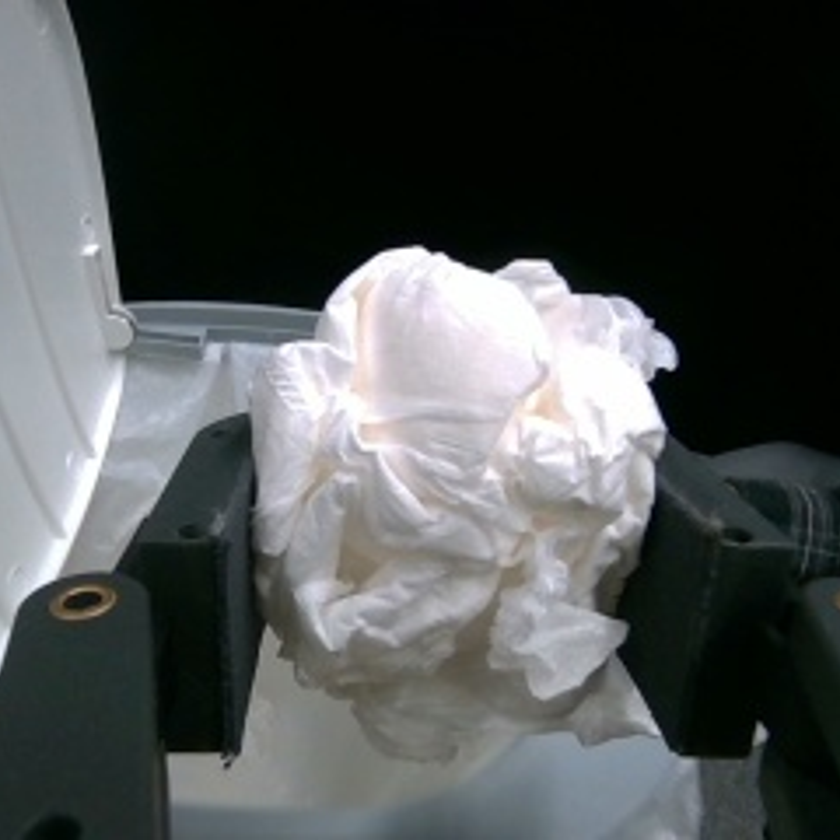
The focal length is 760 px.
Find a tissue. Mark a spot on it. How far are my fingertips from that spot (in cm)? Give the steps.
Where the fingertips would meet: pixel (425, 470), depth ≈ 11.4 cm
Tissue: pixel (460, 428), depth ≈ 8.6 cm
Ahead = object depth - fingertip depth = 8.6 - 11.4 = -2.8 cm
Right of the fingertips ≈ 0.2 cm
Down from the fingertips ≈ -0.7 cm
Total distance = √(ahead² + right² + down²) = √((-2.8)² + 0.2² + (-0.7)²) = 2.9 cm
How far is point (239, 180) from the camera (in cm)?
131.1
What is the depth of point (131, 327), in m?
0.255
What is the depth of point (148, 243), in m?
1.436
